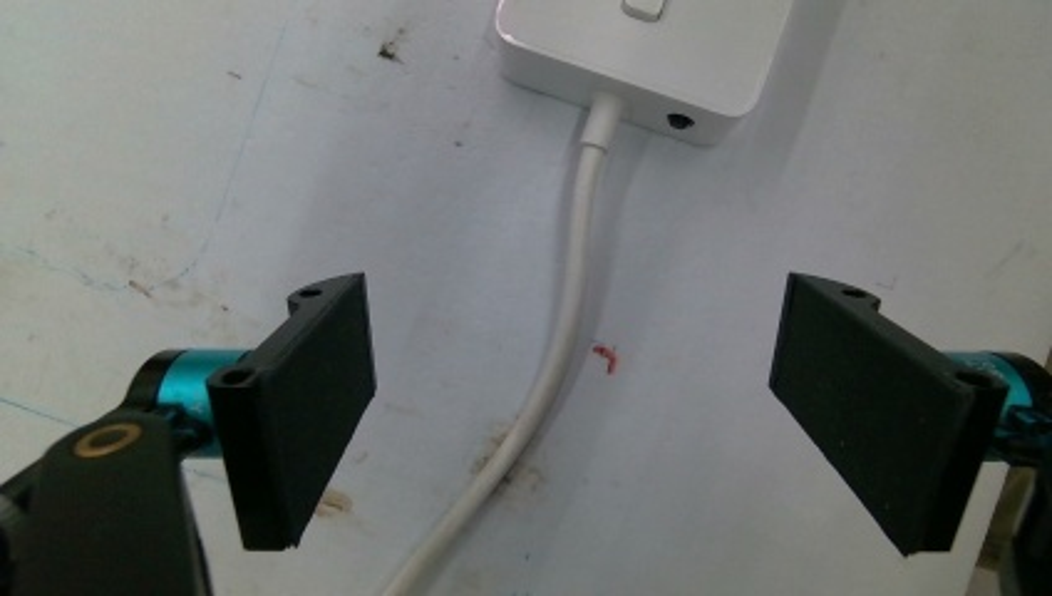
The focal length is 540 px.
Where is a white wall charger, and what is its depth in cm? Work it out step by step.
Position in the image: (678, 55)
Edge pixels: (504, 72), (767, 72)
Apparent size = 767 - 504 = 263 px
True size ≈ 8.4 cm
Depth = focal length * true size / apparent size = 540 * 8.4 / 263 = 17.2 cm
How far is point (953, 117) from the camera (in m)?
0.190
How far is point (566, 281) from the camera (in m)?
0.189
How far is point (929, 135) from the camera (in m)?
0.190
